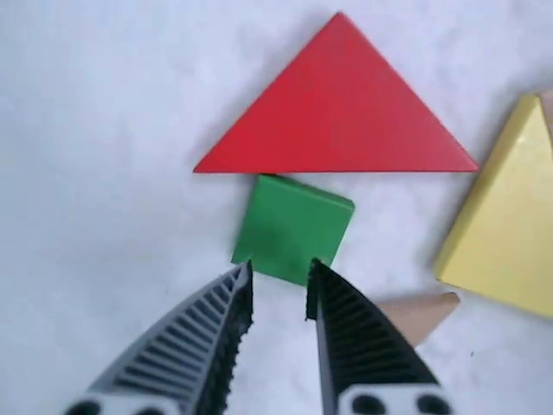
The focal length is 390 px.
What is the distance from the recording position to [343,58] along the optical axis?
0.381 feet

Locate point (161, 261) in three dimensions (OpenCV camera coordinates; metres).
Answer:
(-0.044, 0.020, 0.149)

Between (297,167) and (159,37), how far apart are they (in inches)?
2.33

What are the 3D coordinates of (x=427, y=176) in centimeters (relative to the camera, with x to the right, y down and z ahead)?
(5.2, -1.1, 13.6)

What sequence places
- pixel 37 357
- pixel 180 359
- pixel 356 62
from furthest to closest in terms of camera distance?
pixel 37 357 → pixel 356 62 → pixel 180 359

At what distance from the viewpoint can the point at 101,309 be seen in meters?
0.16

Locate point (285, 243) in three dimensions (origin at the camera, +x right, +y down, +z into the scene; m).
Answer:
(0.003, 0.012, 0.139)

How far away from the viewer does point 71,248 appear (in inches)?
5.85

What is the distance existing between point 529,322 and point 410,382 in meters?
0.10

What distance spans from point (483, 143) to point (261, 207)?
77mm

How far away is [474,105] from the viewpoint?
127mm

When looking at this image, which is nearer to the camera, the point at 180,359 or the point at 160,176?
the point at 180,359

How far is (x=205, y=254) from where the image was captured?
14.8 cm

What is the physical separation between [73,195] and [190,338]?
0.08m

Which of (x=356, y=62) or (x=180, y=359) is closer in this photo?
(x=180, y=359)

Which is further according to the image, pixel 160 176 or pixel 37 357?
pixel 37 357

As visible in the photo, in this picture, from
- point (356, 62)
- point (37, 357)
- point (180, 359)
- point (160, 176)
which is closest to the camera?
point (180, 359)

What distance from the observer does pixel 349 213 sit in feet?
0.44

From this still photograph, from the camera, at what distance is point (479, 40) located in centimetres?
12.0

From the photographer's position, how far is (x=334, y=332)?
0.10 meters

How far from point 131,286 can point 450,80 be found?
136mm

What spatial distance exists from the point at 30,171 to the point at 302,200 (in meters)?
0.10

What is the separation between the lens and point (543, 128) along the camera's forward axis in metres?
0.12
